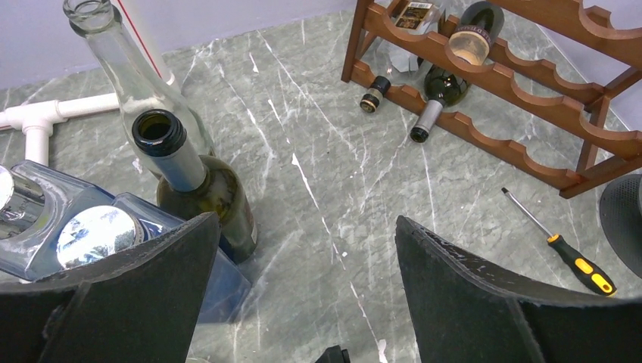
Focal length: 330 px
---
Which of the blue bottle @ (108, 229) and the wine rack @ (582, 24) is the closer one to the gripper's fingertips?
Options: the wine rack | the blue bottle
the blue bottle
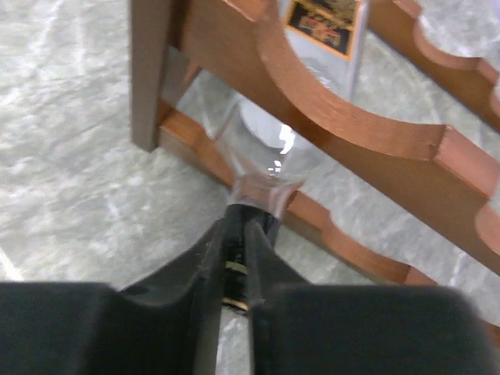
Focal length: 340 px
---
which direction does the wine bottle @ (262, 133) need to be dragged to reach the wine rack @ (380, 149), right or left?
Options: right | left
right
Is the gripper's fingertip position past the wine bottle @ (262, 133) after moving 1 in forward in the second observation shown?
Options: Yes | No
No
